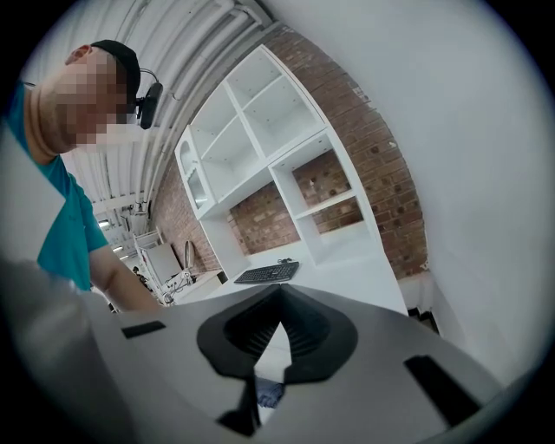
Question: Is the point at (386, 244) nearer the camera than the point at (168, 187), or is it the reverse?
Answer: Pretty sure it's the point at (386, 244).

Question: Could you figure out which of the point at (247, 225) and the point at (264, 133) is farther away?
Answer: It would be the point at (247, 225).

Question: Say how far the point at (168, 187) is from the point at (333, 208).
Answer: Roughly 243.9 centimetres in a straight line.

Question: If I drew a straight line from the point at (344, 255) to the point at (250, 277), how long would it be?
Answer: Roughly 55.3 centimetres.

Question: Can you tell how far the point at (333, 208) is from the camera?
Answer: 73.7 centimetres from the camera.

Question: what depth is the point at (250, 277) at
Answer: 75.8 centimetres from the camera.

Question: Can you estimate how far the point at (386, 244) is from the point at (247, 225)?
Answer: Best guess: 101.0 centimetres.

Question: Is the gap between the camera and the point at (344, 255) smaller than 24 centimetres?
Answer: nope

